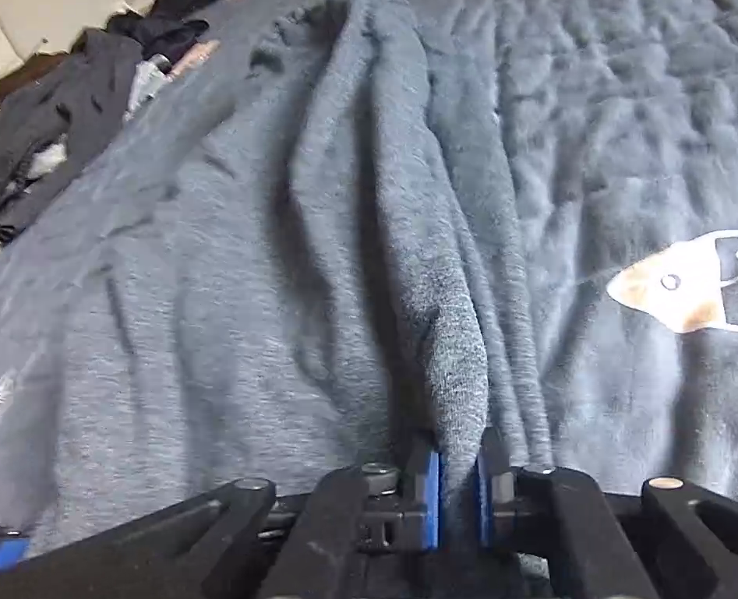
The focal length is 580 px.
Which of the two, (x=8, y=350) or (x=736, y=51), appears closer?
(x=736, y=51)

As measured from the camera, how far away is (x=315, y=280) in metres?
0.203

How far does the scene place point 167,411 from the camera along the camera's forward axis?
187 mm

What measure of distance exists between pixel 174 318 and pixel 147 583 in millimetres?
166

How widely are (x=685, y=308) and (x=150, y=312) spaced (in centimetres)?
20.1

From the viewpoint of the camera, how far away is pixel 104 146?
26.84 inches

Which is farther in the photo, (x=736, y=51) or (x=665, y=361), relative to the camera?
(x=736, y=51)

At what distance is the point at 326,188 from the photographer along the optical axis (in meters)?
0.230

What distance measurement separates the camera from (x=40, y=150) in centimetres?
71.3

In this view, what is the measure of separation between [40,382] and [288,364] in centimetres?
26.9

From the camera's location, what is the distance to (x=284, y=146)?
28.3 cm

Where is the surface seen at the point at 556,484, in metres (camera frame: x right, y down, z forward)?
(0.030, 0.031, 0.090)

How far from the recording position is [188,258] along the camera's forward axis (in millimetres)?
241

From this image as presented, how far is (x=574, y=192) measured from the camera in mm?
253

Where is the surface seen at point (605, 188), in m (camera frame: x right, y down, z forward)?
(0.105, -0.051, 0.244)

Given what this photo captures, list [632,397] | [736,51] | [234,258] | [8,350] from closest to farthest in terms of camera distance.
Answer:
[632,397] < [234,258] < [736,51] < [8,350]

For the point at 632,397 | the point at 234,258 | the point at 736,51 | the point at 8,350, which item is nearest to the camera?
the point at 632,397

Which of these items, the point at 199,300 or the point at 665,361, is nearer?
the point at 665,361

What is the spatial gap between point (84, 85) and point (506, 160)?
0.726 meters

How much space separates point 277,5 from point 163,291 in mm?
818

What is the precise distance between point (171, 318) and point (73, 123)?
640 millimetres

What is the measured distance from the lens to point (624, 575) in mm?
60

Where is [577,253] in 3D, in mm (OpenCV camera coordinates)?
(84, -19, 227)
